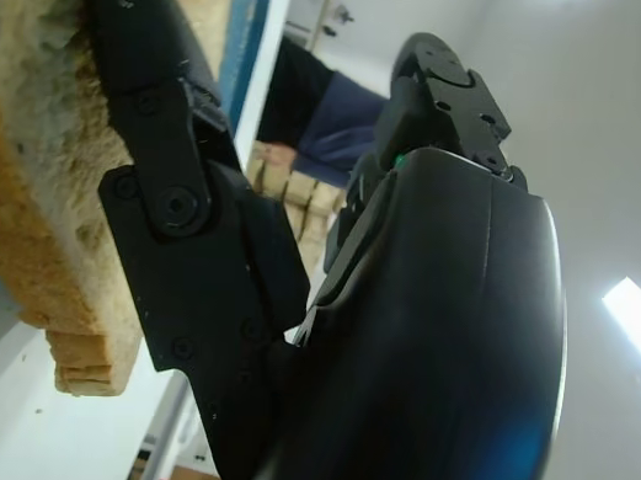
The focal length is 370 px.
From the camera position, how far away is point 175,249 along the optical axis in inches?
3.01

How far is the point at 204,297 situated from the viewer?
0.077 meters

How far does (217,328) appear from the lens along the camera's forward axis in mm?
77

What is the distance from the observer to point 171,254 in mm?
77

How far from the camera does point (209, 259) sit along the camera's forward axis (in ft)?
0.253

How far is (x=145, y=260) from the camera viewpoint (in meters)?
0.076
